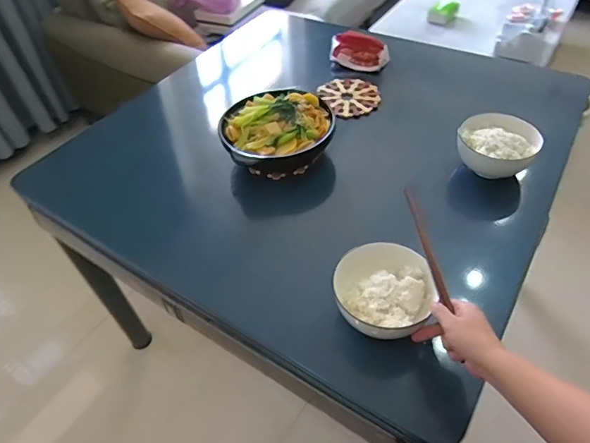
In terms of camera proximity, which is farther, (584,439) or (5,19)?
(5,19)

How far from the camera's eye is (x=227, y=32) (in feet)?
6.710

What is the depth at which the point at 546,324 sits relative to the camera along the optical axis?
1.456 m

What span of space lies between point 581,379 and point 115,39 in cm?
219.8

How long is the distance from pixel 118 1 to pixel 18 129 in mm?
836

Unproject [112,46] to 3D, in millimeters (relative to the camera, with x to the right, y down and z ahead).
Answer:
(-782, -747, 1808)

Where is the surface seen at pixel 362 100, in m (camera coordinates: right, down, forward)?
(0.166, -0.297, 1.033)

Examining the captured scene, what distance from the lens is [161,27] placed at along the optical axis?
5.654 ft

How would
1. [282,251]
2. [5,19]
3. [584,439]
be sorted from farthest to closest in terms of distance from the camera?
[5,19] > [282,251] > [584,439]

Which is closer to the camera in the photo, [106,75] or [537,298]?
[537,298]

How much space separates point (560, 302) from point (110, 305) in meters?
1.515

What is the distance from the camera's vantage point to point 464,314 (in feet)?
1.667

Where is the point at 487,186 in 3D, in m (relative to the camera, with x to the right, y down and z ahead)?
(0.397, -0.072, 0.870)

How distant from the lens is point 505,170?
77.9 centimetres

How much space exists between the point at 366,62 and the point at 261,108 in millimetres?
398

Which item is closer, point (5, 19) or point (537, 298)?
point (537, 298)

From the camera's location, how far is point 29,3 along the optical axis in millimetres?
1979

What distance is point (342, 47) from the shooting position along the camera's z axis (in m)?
1.123

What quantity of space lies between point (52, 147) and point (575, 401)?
8.355 ft

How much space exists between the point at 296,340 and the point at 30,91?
2.016 meters

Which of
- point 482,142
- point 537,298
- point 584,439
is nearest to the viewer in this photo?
point 584,439

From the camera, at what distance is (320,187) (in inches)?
37.63

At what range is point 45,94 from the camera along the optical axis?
7.121 ft
